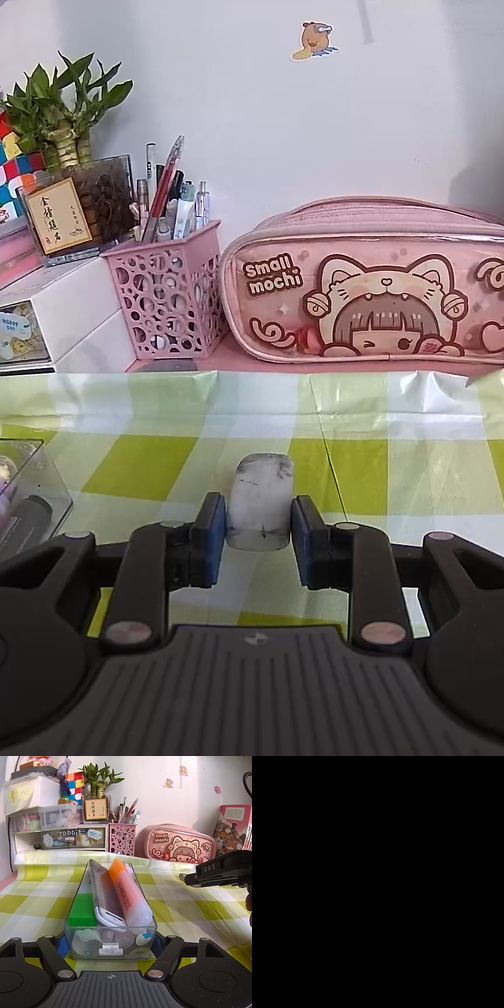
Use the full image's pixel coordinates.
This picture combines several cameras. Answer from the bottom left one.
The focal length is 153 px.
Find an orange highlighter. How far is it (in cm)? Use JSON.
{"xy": [128, 896], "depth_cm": 12.8}
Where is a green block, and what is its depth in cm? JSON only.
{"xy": [82, 912], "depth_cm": 11.2}
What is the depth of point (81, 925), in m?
0.107
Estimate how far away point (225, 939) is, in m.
0.144
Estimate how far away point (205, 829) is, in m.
0.407
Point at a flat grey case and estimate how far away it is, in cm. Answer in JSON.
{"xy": [106, 896], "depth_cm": 13.1}
